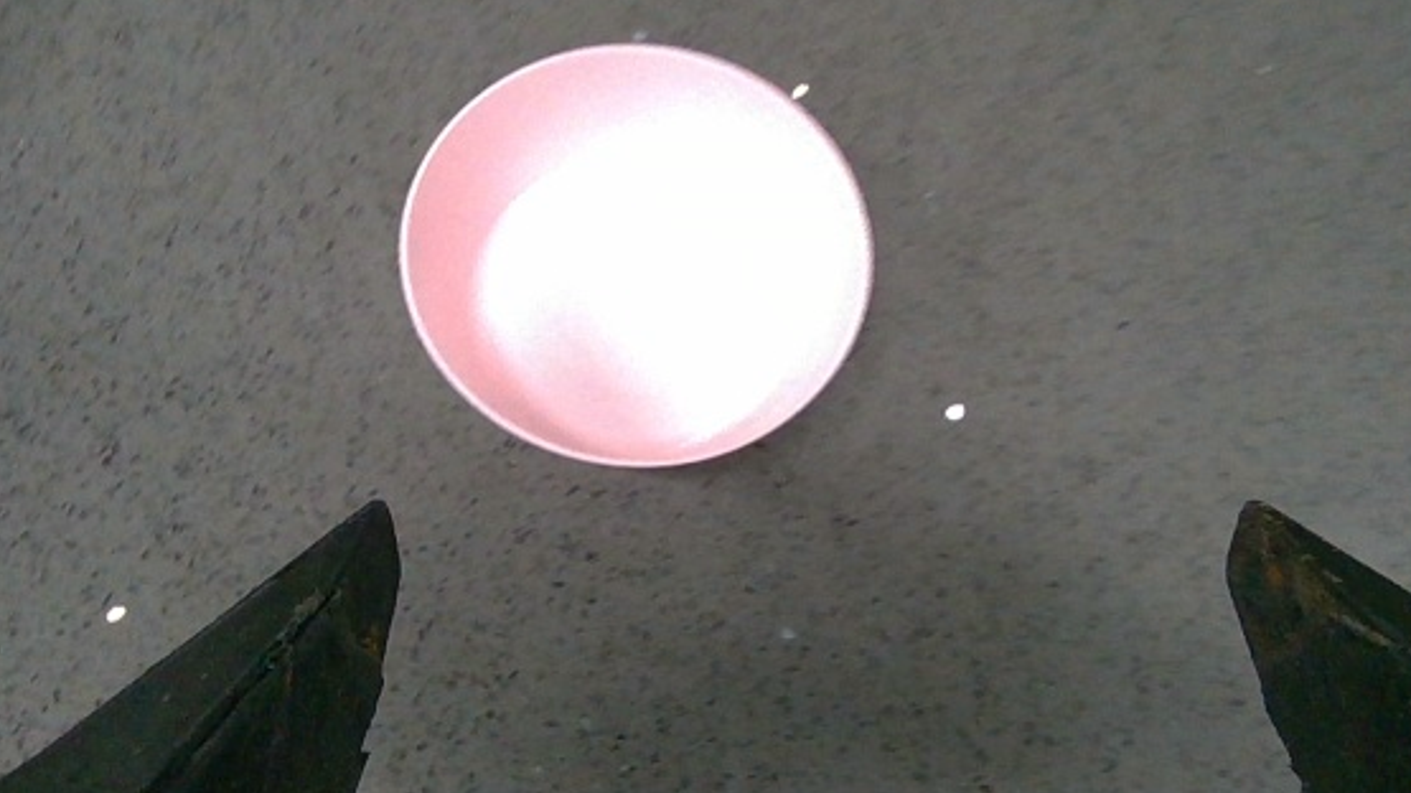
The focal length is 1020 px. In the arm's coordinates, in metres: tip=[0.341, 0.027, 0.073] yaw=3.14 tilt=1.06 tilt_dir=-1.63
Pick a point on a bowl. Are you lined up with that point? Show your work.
Bowl: pixel (636, 227)
Going straight down, the gripper lands at: (662, 746)
Error right in the image ~ -0.015 m
Error up in the image ~ 0.144 m
Image right, in the arm's axes = (cos(yaw), sin(yaw)) = (cos(3.14), sin(3.14)) = (-1.000, 0.002)
Image up, in the arm's axes = (-sin(yaw), cos(yaw)) = (-0.002, -1.000)
Move = error right * image right + error up * image up = -0.015 * (-1.000, 0.002) + 0.144 * (-0.002, -1.000) = (0.015, -0.144) m
Goal = tip + move = (0.341, 0.027) + (0.015, -0.144) = (0.356, -0.117) m
Distance to move = sqrt(0.015**2 + (-0.144)**2) = 0.145 m
Lined up (within 0.02 m)? 0.145 >= 0.02, so no
